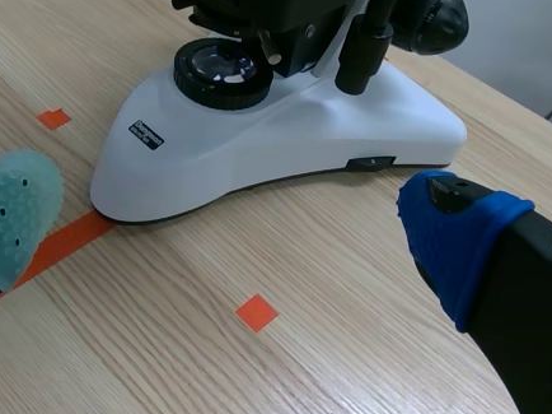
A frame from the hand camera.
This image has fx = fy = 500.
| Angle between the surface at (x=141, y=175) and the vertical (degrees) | 32 |
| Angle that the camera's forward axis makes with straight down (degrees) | 41 |
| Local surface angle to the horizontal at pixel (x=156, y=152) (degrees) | 22 |
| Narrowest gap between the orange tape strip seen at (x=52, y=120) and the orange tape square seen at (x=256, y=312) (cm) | 20 |
